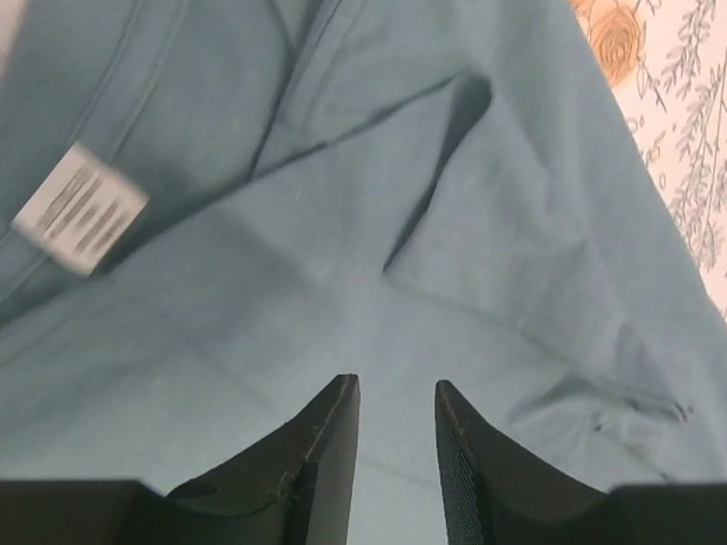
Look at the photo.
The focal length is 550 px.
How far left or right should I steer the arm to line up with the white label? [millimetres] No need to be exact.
75 to the left
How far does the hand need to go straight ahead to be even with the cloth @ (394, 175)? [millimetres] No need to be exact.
75
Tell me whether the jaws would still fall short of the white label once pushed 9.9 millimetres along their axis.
Yes.
